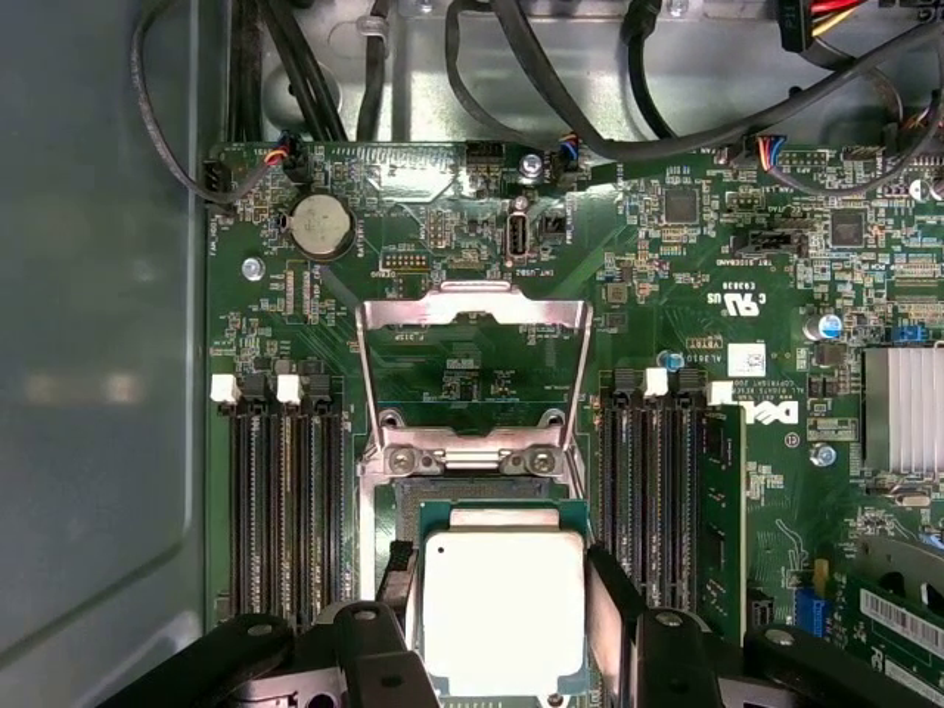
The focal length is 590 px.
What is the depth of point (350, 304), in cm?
20.0
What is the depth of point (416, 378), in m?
0.200
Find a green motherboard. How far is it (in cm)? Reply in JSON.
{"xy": [732, 486], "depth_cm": 17.3}
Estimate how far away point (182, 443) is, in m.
0.187
